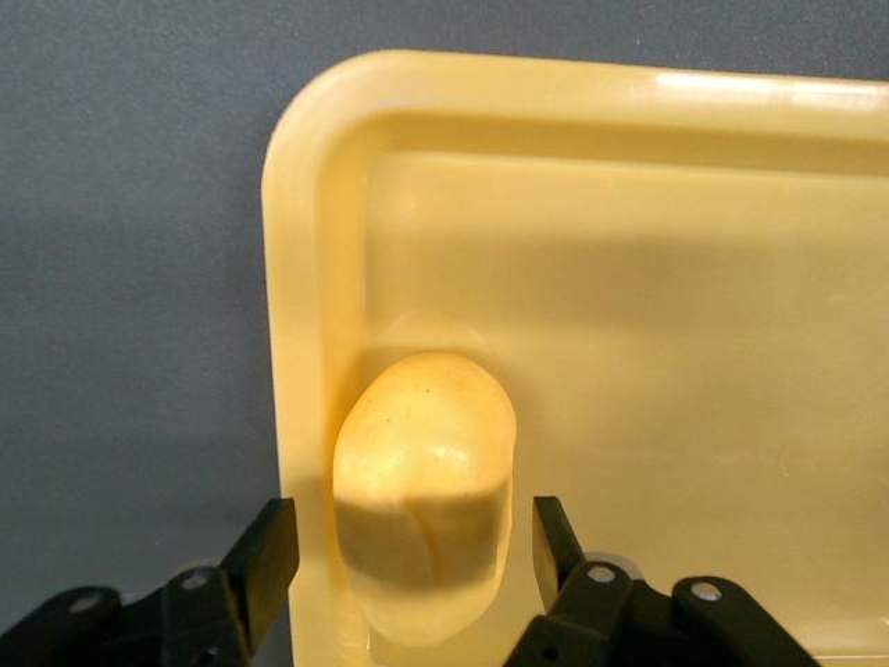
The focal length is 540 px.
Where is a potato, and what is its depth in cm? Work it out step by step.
Pixel: (424, 459)
Edges: (332, 493), (511, 502)
Span in pixels = sqrt((511 - 332)^2 + (502 - 493)^2) = 179 px
True span: about 5.3 cm
Depth = focal length * true span / span in pixels = 540 * 5.3 / 179 = 16.0 cm
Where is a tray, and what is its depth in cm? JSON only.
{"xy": [624, 348], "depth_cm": 18.8}
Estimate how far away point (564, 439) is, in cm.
19.8
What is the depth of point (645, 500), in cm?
20.9
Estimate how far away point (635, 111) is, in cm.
14.5
